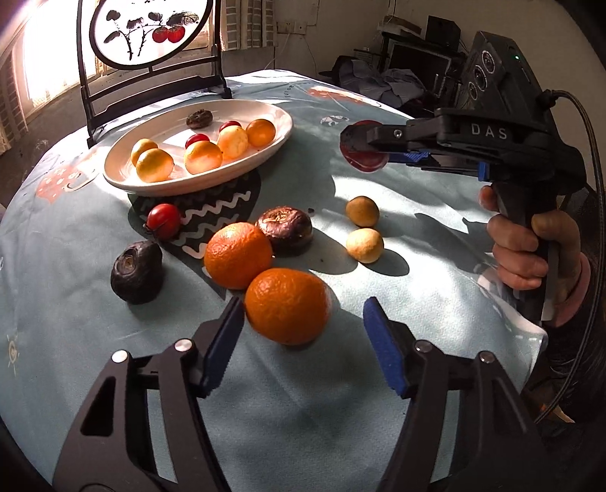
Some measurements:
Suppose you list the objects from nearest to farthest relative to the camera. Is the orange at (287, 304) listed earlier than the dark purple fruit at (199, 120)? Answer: yes
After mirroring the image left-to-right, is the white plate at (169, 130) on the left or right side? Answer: right
